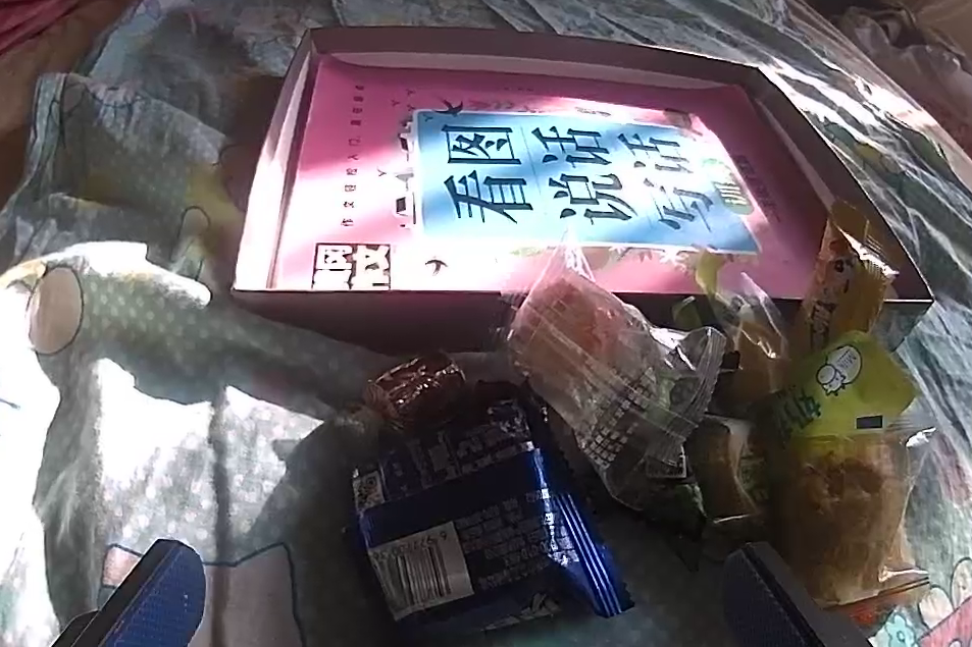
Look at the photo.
The blue packet at <472, 526> is roughly 59 mm across.
A string stretched from the blue packet at <472, 526> to the box at <421, 172> would measure 192 mm.
